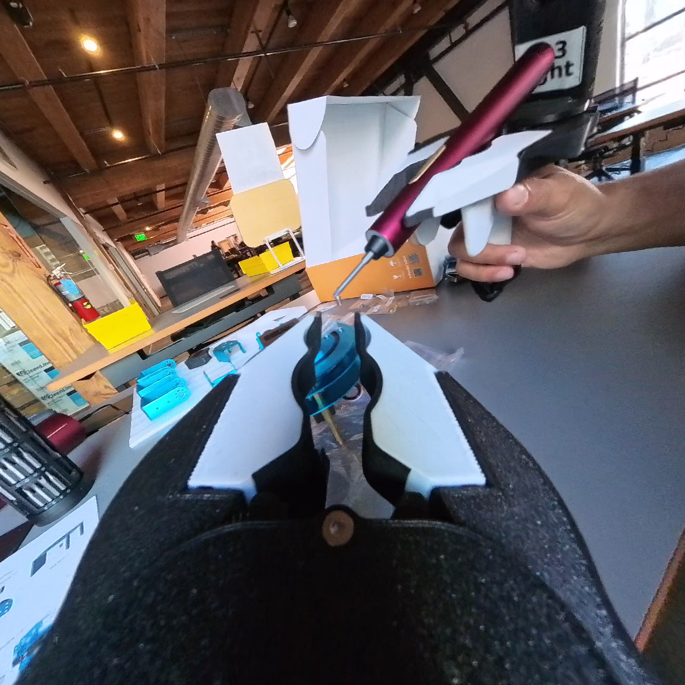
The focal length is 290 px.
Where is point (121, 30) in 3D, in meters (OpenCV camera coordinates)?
(-2.451, -3.462, 3.192)

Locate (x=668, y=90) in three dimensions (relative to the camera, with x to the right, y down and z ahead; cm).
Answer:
(439.1, -339.6, 387.2)

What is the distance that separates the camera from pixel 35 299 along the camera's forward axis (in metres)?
1.92

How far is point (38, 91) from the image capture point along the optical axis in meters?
3.17

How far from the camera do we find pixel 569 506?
15.1cm

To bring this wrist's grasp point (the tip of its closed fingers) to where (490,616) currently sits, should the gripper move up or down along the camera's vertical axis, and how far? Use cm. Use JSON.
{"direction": "down", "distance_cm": 5.4}

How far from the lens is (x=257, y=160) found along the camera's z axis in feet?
4.11

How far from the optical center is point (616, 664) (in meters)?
0.04

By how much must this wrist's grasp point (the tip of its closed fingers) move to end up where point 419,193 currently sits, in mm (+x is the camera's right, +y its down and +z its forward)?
(41, -65, 0)

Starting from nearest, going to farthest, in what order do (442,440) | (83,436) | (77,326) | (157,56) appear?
(442,440)
(83,436)
(77,326)
(157,56)

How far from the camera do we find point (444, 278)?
1.675 ft

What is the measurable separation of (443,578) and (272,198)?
1523 mm

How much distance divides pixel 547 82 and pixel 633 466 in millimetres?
244

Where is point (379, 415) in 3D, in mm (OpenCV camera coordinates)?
(10, 20, 79)

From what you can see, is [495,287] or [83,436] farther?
[83,436]

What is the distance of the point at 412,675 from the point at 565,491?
169 mm

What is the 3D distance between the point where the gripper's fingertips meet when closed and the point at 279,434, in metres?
0.09

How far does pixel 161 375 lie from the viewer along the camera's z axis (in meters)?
0.55

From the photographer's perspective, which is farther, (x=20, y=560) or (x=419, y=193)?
(x=20, y=560)

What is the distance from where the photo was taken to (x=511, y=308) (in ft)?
1.12

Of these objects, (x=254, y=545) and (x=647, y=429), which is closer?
(x=254, y=545)

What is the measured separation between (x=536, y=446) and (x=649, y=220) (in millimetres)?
203

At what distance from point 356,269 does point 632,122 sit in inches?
100.63

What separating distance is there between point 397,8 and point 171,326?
19.569 feet

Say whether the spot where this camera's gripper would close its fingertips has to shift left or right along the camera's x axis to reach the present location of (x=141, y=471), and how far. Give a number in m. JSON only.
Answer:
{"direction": "left", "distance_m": 0.045}

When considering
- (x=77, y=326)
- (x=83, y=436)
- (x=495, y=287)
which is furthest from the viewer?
(x=77, y=326)

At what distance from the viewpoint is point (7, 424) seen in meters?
0.29
